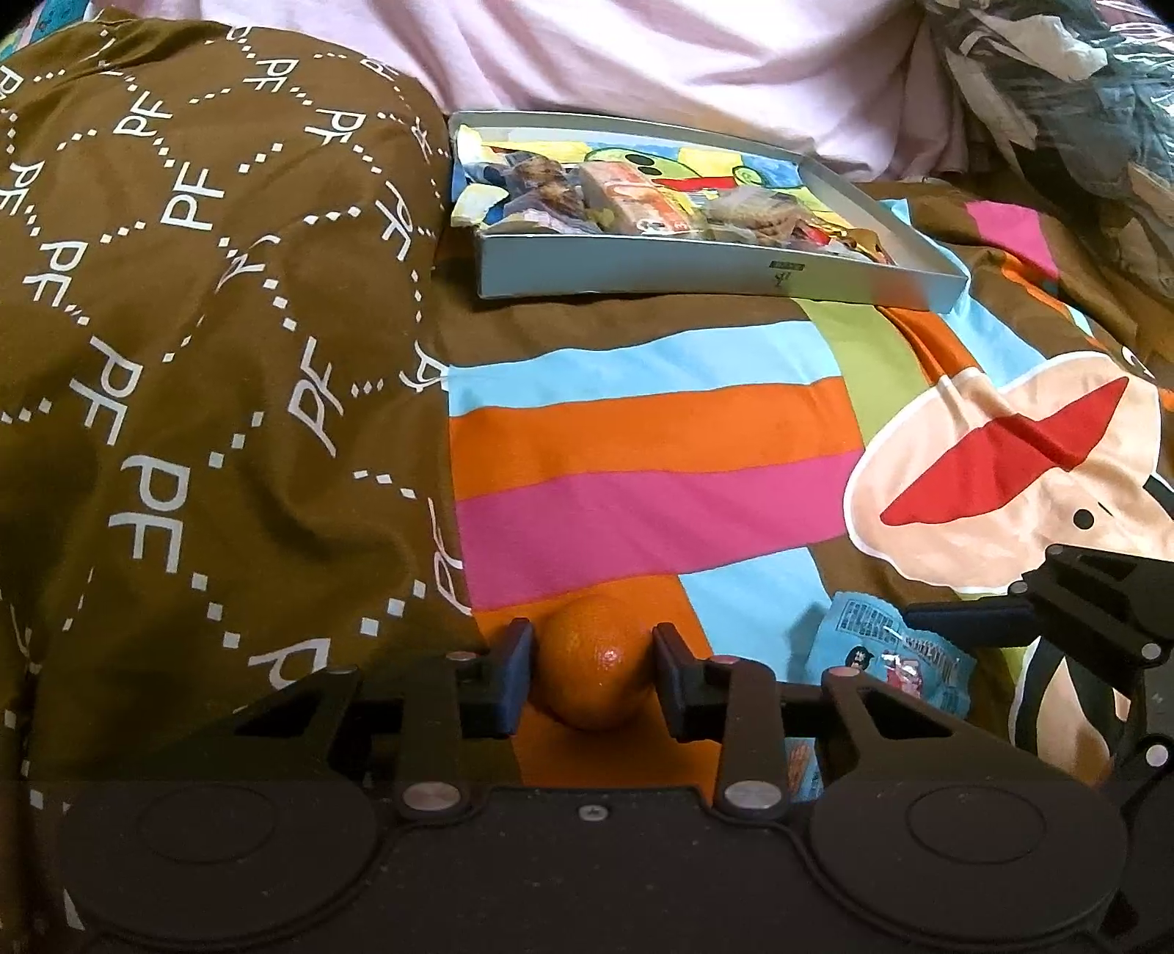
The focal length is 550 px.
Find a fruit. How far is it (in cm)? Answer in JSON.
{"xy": [593, 664], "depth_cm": 12.8}
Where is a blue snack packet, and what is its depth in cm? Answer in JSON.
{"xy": [862, 630], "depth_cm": 16.3}
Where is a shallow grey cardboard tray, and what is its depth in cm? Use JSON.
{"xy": [515, 266], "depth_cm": 23.8}
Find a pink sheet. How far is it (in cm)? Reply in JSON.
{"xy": [845, 81], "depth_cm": 42.7}
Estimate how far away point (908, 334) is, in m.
0.302
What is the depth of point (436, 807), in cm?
5.6
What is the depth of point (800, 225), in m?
0.311
